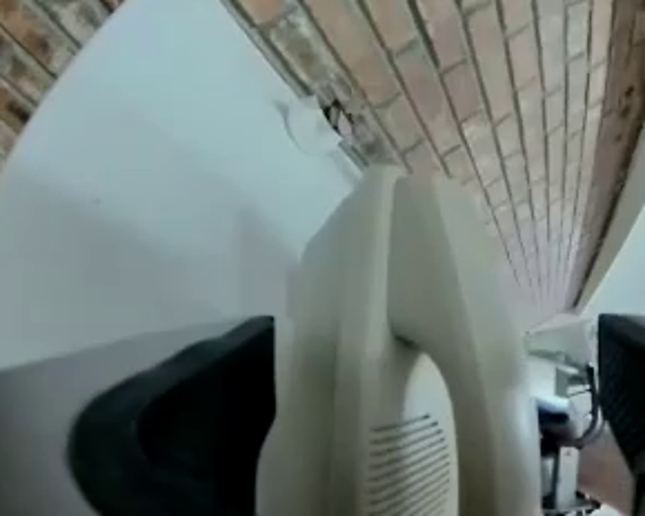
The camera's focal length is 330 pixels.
Tell me the distance from the viewpoint to the spot at (581, 270). Measure in inches. Answer in a sentence.
Judging by eye, the spot at (581, 270) is 66.9 inches from the camera.
I need the actual distance from the spot at (581, 270) to the spot at (330, 7), not the on-screen one. Measure in inches. Answer in a sentence.
The spot at (581, 270) and the spot at (330, 7) sit about 83.9 inches from each other.
Which is at a greater distance from the camera, the spot at (539, 176) or the spot at (276, 54)? Answer in a sentence.
When the spot at (539, 176) and the spot at (276, 54) are compared by camera distance, the farther is the spot at (539, 176).
Is it the spot at (530, 254) or the spot at (330, 7) that's farther from the camera? Answer in a sentence.
Given the spot at (530, 254) and the spot at (330, 7), the farther one from the lens is the spot at (530, 254).
How far is the spot at (608, 179) from where the picture was taken in inches? Answer in a sentence.
The spot at (608, 179) lies at roughly 31.5 inches from the camera.
Need depth of the spot at (372, 32) from the camera. Measure in inches. Use a full sentence.
The camera's distance to the spot at (372, 32) comes out to 13.5 inches.
